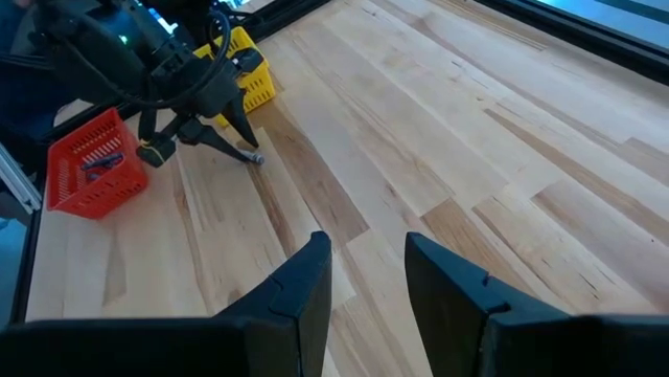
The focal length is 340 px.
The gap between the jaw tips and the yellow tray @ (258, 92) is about 432 millimeters.
